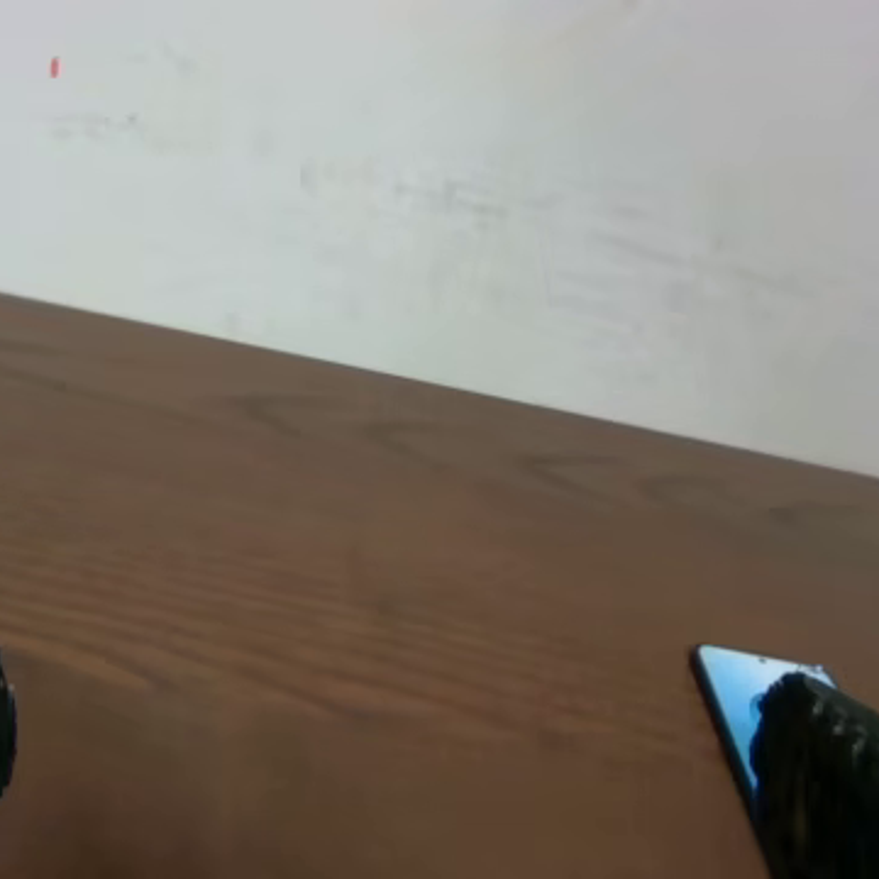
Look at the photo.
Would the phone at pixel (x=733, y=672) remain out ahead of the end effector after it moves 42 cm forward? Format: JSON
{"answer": false}
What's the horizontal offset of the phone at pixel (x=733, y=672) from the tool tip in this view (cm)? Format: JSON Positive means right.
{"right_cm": 17.4}
